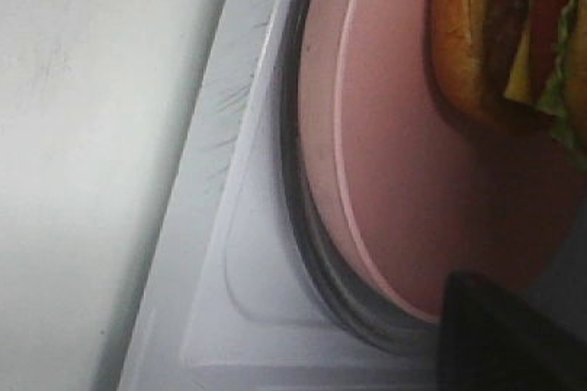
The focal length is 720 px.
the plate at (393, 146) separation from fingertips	19.5 centimeters
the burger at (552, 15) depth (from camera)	25.3 centimeters
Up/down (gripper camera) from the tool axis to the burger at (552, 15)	Up
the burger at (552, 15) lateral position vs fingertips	Right by 12.4 centimeters
